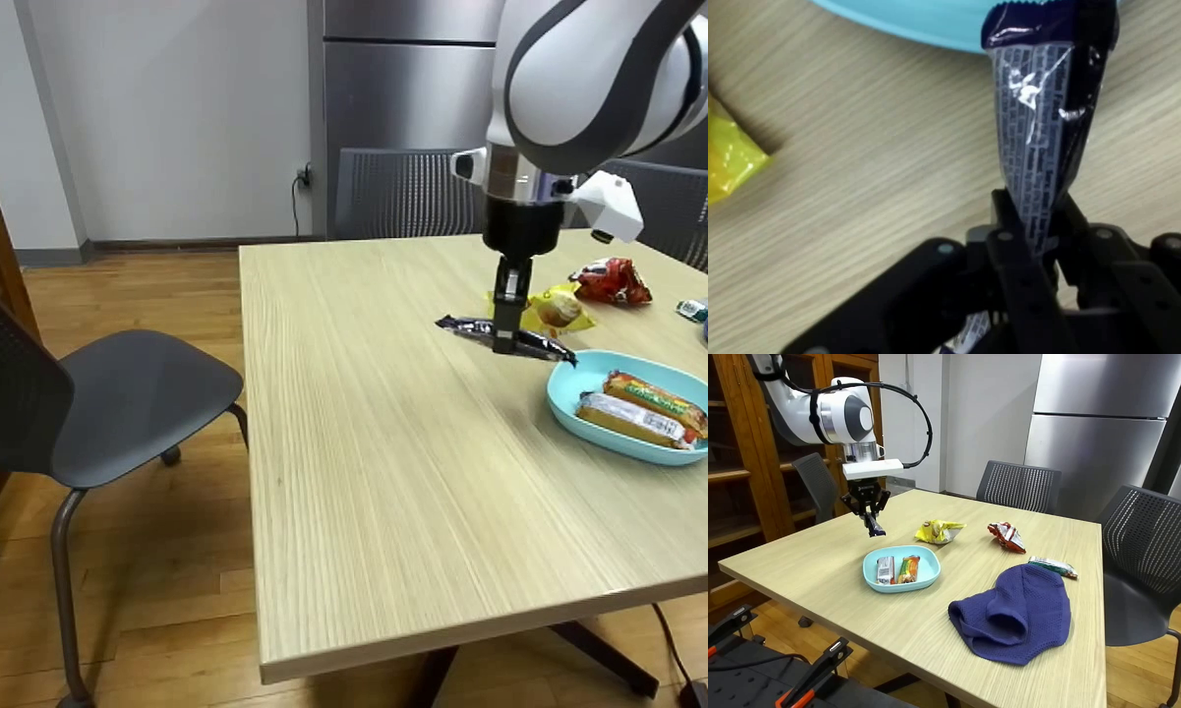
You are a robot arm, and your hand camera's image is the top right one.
the yellow chip bag located at (710, 161) distance from lens ... 23 cm
farther target (the dark purple wrapped bar located at (1028, 97), the spot at (794, 177)) ... the spot at (794, 177)
point-to-point distance the dark purple wrapped bar located at (1028, 97)–the spot at (714, 86) ... 19 cm
the spot at (1038, 348) to the yellow chip bag located at (710, 161) dist ... 21 cm
the spot at (1102, 329) vs the spot at (714, 86) farther ... the spot at (714, 86)
the spot at (1038, 348) range from camera ... 8 cm
the spot at (712, 22) depth estimate ... 23 cm
viewer distance to the spot at (860, 254) ... 27 cm
